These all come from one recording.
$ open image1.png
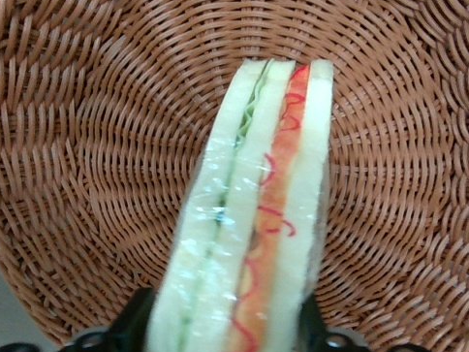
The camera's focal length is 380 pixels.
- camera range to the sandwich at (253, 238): 0.148 metres
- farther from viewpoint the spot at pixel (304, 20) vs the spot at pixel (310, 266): the spot at pixel (304, 20)
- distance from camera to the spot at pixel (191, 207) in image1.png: 0.154 metres
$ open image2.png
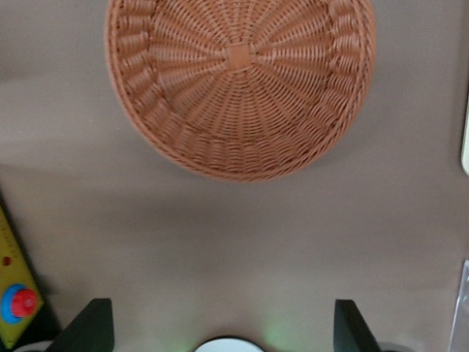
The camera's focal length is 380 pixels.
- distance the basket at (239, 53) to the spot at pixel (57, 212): 0.368 metres
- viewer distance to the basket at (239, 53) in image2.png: 0.450 metres
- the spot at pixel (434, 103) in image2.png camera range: 0.464 metres
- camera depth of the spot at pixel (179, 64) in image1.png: 0.213 metres
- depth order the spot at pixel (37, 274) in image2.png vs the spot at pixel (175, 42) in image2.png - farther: the spot at pixel (37, 274) in image2.png
